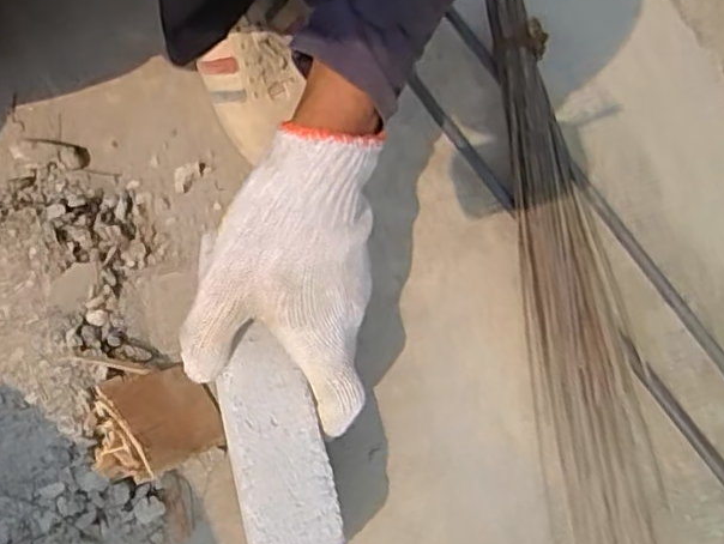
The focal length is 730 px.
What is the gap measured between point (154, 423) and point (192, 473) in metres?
0.047

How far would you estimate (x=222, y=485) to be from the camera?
0.450 metres

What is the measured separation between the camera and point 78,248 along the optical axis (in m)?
0.461

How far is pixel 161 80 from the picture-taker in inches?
21.49

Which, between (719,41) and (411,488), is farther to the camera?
(719,41)

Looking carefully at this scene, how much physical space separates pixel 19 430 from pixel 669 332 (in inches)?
16.96

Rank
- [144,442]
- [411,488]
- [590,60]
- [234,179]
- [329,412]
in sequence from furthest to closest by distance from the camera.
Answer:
1. [590,60]
2. [234,179]
3. [411,488]
4. [144,442]
5. [329,412]

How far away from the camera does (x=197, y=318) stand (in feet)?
1.170

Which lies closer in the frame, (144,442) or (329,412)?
(329,412)

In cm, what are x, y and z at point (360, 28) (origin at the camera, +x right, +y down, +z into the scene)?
(-0.1, -10.9, 32.6)

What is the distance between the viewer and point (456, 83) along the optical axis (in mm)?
590

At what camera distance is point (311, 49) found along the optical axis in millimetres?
342

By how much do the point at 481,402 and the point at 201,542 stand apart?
0.653 ft

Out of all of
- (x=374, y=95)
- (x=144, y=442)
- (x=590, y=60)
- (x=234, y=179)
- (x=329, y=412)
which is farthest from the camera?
(x=590, y=60)

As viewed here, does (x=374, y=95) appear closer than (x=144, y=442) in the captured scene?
Yes

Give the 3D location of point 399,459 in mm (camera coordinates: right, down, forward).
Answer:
(24, 121, 470)

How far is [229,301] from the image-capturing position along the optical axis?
351 millimetres

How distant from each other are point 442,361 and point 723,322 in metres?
0.197

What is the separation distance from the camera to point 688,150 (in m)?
0.569

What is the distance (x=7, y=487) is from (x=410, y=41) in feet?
1.123

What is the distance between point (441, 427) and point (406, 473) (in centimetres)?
3.8

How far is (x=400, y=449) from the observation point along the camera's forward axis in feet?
1.550

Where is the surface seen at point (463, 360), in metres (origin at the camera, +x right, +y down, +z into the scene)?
(0.068, 0.059, 0.497)
